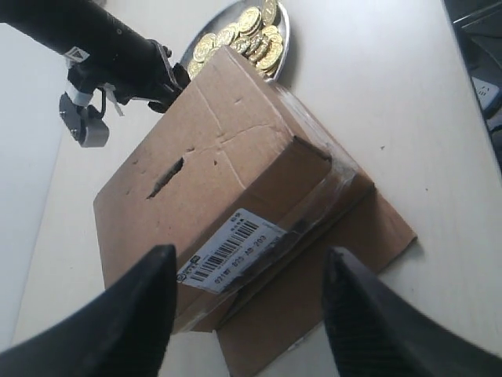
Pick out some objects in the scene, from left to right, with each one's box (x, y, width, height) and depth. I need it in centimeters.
brown cardboard box: [94, 48, 279, 283], 26.1 cm
silver metal bowl: [180, 0, 110, 81], 51.1 cm
gold coin: [187, 59, 17, 20], 52.8 cm
gold coin: [193, 33, 23, 30], 52.5 cm
gold coin: [216, 23, 22, 23], 50.0 cm
brown cardboard box: [217, 193, 198, 184], 31.0 cm
gold coin: [230, 36, 20, 18], 47.0 cm
gold coin: [238, 6, 23, 27], 47.5 cm
gold coin: [245, 31, 19, 26], 45.1 cm
gold coin: [249, 35, 21, 29], 43.0 cm
gold coin: [256, 42, 27, 29], 41.5 cm
gold coin: [262, 25, 17, 10], 44.4 cm
gold coin: [267, 34, 16, 10], 42.8 cm

